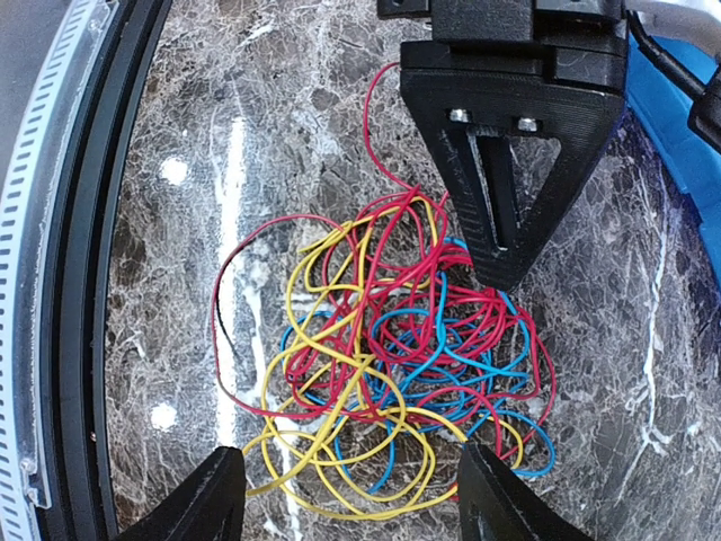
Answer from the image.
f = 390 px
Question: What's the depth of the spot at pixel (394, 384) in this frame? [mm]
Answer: approximately 173 mm

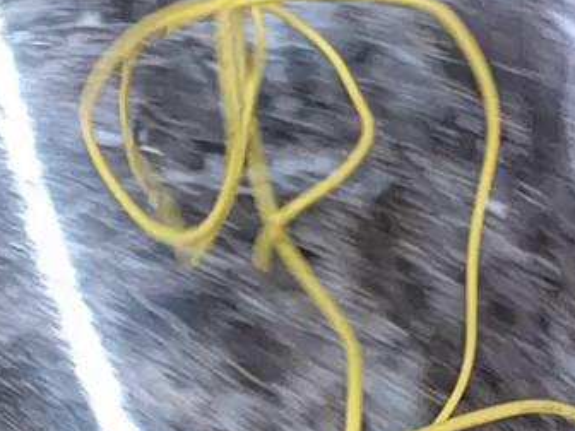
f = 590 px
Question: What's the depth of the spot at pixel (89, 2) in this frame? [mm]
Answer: approximately 161 mm

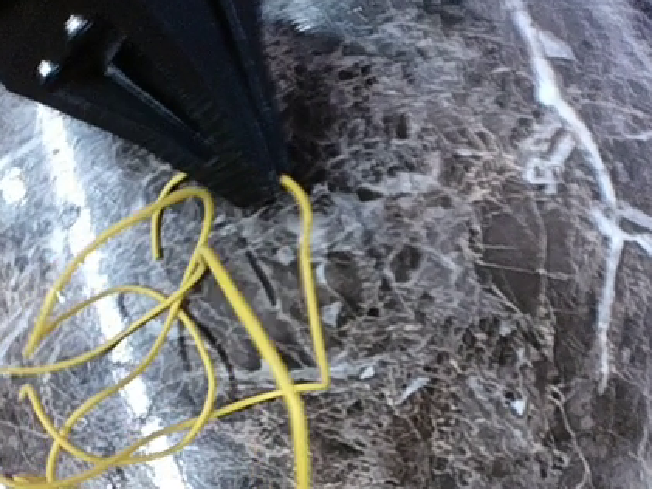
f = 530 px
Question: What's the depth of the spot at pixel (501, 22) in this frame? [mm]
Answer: approximately 152 mm

